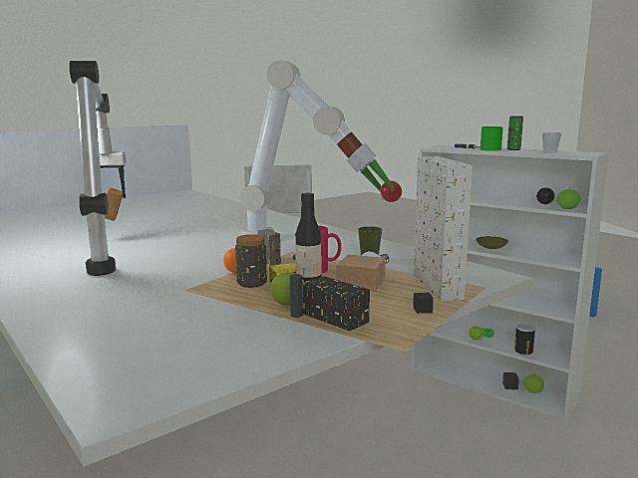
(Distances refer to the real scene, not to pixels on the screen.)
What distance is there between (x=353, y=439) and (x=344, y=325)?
1151 mm

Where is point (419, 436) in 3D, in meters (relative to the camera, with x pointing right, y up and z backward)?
(0.380, -0.751, -2.074)

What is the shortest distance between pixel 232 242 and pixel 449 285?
2.581ft

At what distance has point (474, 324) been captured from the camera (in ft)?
8.337

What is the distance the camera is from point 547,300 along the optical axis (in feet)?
7.483

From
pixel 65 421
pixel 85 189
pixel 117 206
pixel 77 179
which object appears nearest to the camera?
pixel 65 421

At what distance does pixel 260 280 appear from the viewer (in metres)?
1.322

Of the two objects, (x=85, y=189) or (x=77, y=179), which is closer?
(x=85, y=189)

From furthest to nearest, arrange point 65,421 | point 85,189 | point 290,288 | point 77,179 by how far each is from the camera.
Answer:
point 77,179 → point 85,189 → point 290,288 → point 65,421

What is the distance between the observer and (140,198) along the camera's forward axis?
8.425 feet

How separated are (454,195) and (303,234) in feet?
1.126

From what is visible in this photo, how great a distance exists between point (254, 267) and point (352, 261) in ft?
0.778

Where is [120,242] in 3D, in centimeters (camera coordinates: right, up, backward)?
(-64.3, -1.1, -176.5)

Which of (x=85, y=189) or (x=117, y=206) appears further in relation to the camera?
(x=117, y=206)

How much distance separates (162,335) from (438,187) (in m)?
0.657

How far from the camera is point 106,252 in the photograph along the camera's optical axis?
1440 millimetres

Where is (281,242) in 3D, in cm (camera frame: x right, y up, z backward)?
(-12.0, -1.1, -174.7)

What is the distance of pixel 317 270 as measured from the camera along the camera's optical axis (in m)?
1.272

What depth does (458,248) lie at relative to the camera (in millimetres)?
1195

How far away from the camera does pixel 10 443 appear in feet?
6.740

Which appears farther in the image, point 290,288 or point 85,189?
point 85,189

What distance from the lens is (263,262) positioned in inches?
52.01

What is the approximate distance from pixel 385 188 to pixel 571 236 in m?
1.003
